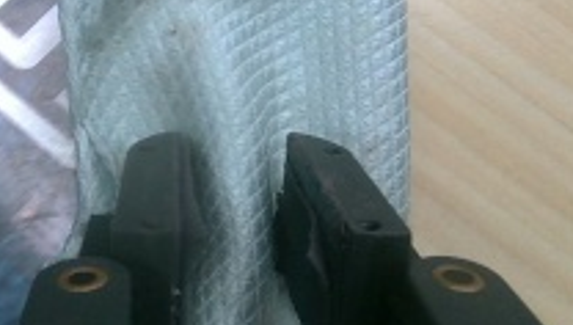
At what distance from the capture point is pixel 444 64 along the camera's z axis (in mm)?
157

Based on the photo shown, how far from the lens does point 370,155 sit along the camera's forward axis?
0.375 feet

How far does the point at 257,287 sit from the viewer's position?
9.6 centimetres

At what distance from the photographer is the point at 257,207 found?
98 mm

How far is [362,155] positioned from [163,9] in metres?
0.046

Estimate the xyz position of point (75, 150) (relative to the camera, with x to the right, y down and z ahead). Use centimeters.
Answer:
(-4.0, -0.2, 11.1)

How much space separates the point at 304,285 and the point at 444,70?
3.44 inches

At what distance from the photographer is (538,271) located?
0.143m

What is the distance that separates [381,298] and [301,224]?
1.8cm

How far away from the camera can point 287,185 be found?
0.096 meters

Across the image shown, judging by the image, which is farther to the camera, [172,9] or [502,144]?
[502,144]

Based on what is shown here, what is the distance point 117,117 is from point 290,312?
47mm

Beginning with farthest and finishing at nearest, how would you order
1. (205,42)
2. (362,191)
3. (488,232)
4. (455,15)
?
(455,15)
(488,232)
(205,42)
(362,191)

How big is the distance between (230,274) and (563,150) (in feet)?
0.325

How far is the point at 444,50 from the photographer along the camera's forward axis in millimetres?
158

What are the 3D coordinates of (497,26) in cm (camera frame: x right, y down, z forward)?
(5.4, -3.6, 16.7)

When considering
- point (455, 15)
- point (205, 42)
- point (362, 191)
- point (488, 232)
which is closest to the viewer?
point (362, 191)

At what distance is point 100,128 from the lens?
0.109 m

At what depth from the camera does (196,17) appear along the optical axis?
0.355 feet

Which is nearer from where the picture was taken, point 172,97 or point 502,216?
point 172,97

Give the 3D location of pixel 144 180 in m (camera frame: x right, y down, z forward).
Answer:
(-0.020, 0.003, 0.083)
